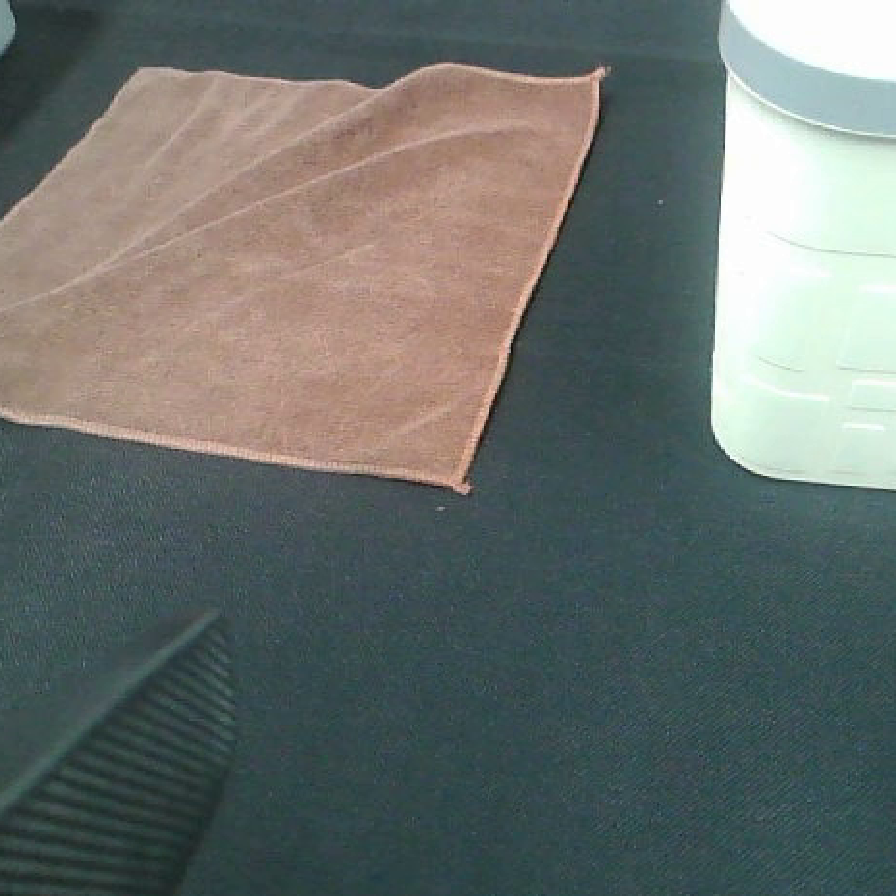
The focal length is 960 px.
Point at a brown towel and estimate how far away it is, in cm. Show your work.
Location: (272, 270)
Endpoints: (18, 206), (534, 281)
Size in pixels = sqrt((534 - 18)**2 + (281 - 206)**2) = 521 px
Actual size ~ 29.9 cm
Depth = focal length * actual size / size in pixels = 960 * 29.9 / 521 = 55.1 cm
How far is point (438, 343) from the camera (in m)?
0.490
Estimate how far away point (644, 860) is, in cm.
33.7
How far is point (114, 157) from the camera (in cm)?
58.2
